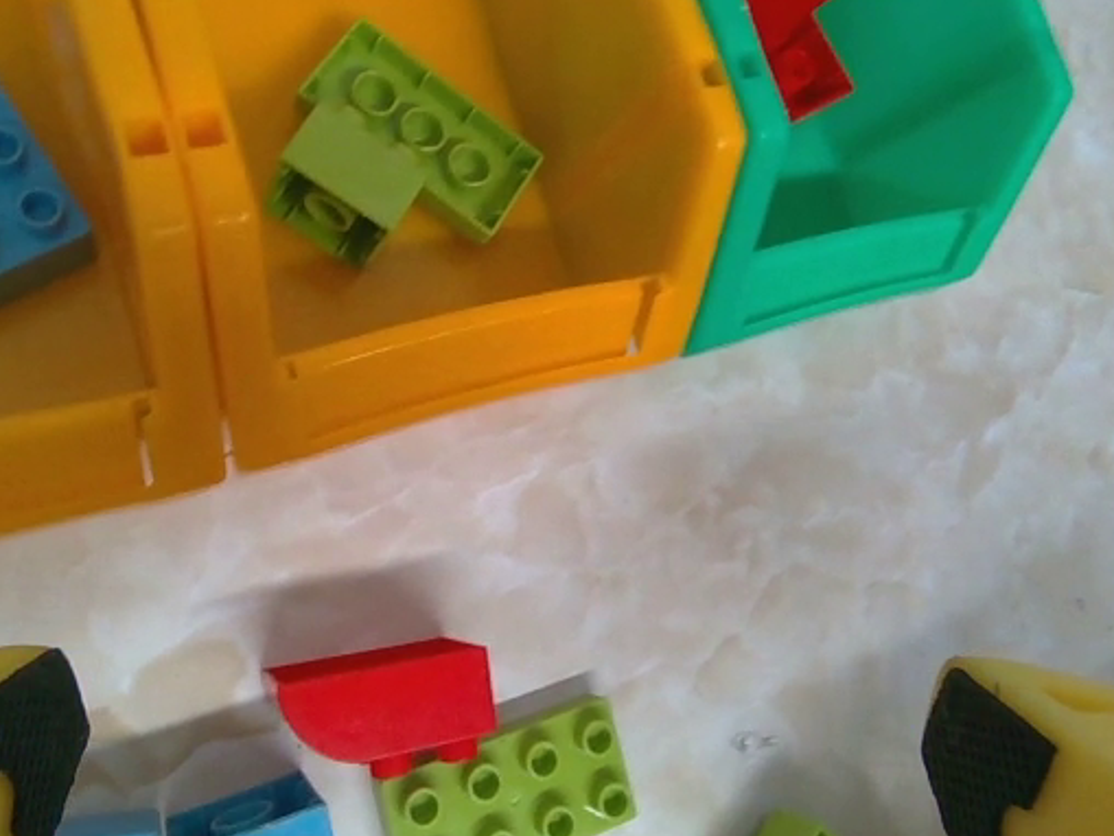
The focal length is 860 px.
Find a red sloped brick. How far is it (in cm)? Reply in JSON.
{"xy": [388, 699], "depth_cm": 18.6}
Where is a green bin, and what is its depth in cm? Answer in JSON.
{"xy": [859, 252], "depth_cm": 24.9}
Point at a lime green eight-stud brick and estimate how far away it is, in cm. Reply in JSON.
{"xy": [508, 802], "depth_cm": 21.2}
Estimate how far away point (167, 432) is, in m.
0.169
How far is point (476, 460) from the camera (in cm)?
23.8
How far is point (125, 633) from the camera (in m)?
0.199
